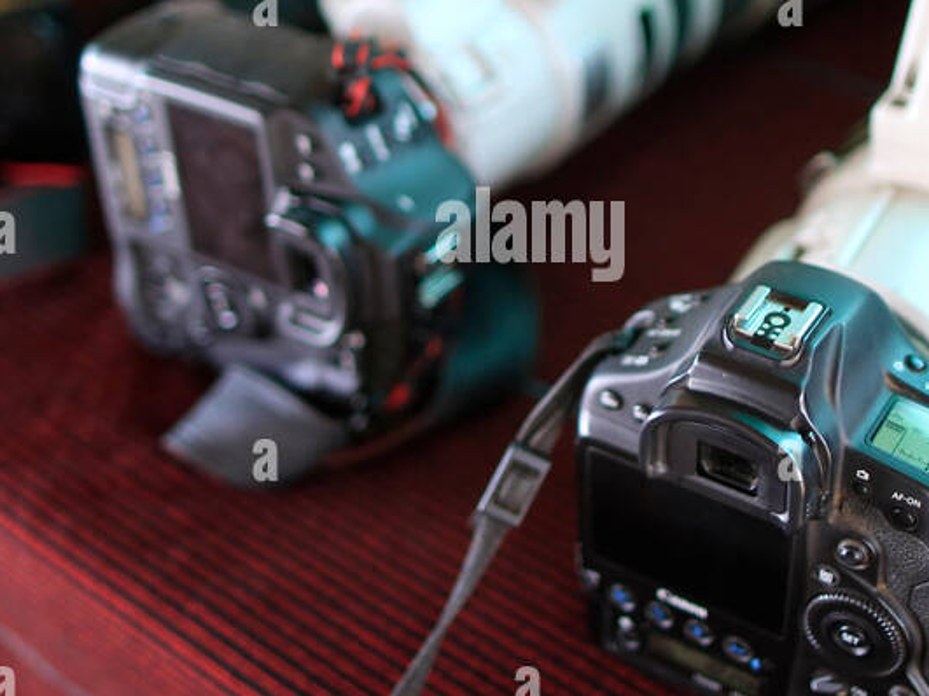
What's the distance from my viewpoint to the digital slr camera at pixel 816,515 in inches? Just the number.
17.1
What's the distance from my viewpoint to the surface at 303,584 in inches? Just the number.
22.4
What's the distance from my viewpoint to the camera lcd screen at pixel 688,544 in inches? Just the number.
18.6
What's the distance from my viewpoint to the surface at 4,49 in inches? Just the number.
27.1
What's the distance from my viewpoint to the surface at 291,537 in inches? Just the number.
23.1
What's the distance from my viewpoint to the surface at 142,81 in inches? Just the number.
22.4
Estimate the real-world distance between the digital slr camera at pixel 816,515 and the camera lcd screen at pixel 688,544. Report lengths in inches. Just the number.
2.0
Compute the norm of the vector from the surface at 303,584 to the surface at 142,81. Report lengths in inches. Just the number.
7.1
